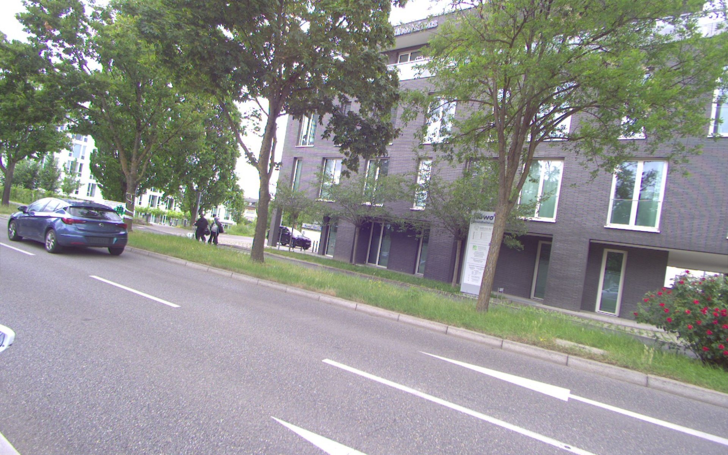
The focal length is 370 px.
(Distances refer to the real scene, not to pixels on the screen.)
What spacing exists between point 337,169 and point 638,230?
18640mm

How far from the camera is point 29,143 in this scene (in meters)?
25.2

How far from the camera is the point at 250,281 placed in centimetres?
960

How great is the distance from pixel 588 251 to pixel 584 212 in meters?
1.56

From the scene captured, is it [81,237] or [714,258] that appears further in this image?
[714,258]

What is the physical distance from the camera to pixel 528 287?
17614mm

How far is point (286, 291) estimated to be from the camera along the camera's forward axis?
8.93 metres

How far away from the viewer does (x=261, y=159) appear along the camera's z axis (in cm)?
1196

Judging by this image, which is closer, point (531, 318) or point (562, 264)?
point (531, 318)

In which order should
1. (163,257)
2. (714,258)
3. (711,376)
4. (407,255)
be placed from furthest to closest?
(407,255) > (714,258) > (163,257) > (711,376)

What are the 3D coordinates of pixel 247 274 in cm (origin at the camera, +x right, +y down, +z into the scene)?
(-317, 94, 999)

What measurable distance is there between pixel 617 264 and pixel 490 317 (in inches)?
455

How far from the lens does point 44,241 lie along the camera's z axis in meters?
10.2

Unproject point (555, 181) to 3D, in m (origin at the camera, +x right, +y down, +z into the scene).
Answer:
(8.40, -2.41, 16.52)

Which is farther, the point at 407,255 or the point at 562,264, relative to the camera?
the point at 407,255

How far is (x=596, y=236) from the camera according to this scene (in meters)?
15.0

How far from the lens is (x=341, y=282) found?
1027cm

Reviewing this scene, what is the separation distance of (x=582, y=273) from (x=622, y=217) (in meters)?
2.57

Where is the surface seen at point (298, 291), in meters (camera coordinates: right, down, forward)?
(-1.59, 1.22, 8.81)

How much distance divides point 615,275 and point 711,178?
4.76 metres

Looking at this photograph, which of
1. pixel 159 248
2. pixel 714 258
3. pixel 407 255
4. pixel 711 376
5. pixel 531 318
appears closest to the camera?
pixel 711 376

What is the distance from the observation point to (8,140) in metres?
24.3

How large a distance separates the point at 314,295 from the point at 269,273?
232 cm
